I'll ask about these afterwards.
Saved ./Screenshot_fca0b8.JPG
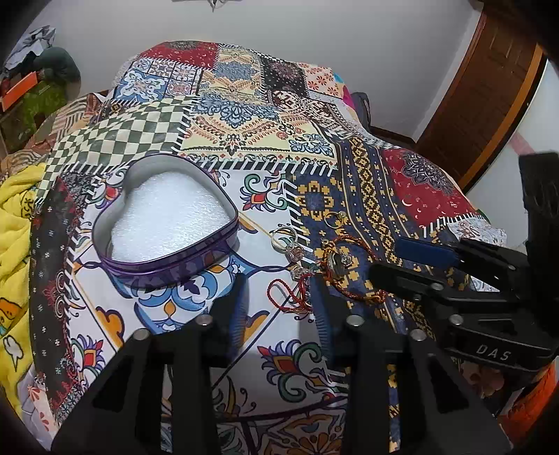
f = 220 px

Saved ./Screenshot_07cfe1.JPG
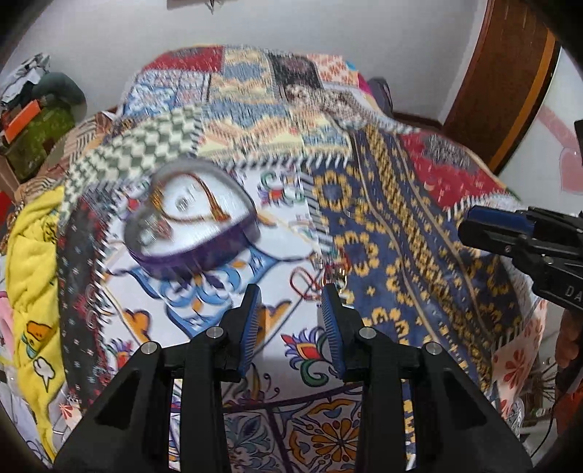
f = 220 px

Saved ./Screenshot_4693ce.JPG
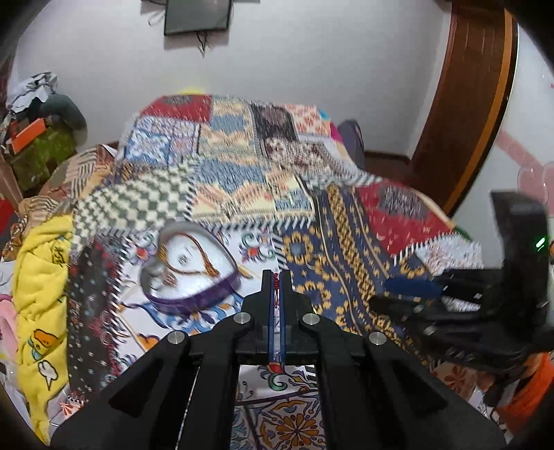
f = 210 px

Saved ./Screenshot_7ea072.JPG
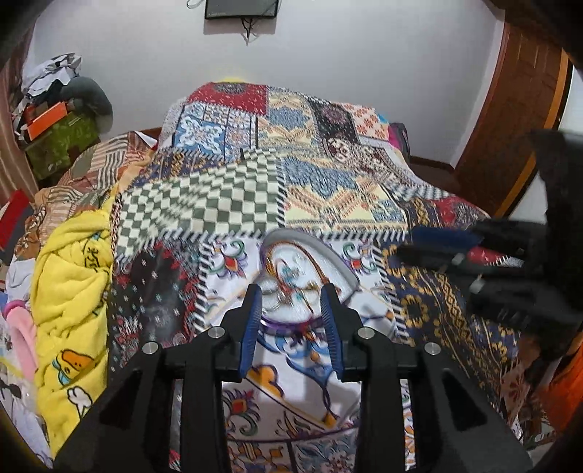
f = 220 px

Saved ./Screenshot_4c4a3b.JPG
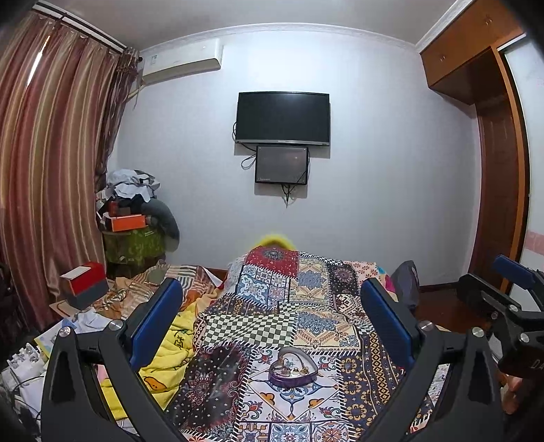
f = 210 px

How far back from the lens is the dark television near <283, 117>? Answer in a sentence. The dark television near <283, 117> is at a depth of 1512 mm.
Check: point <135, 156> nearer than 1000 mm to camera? No.
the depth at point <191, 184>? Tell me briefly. Point <191, 184> lies at roughly 1741 mm from the camera.
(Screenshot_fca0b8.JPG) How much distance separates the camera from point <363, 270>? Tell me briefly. Point <363, 270> lies at roughly 174 mm from the camera.
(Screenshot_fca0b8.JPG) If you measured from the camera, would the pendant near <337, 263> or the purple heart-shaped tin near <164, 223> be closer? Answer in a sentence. Between the purple heart-shaped tin near <164, 223> and the pendant near <337, 263>, the nearer to the camera turns out to be the purple heart-shaped tin.
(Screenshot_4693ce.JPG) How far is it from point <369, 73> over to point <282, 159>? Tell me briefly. The estimated distance from point <282, 159> to point <369, 73> is 1405 mm.
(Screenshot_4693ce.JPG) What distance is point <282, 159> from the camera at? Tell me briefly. Point <282, 159> has a depth from the camera of 577 mm.
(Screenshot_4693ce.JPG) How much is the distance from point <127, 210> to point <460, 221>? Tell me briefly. Point <127, 210> and point <460, 221> are 1470 mm apart.
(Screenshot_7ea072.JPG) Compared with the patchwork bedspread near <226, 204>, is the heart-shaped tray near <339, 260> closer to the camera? Yes.
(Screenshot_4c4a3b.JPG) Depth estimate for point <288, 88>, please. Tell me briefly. The distance between the lens and point <288, 88> is 1531 mm.
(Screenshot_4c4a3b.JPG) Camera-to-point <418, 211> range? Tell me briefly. The depth at point <418, 211> is 1584 mm.
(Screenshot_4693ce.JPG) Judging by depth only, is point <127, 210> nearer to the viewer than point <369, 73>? Yes.
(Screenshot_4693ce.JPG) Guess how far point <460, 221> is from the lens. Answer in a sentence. Seen from the camera, point <460, 221> lies at a depth of 926 mm.
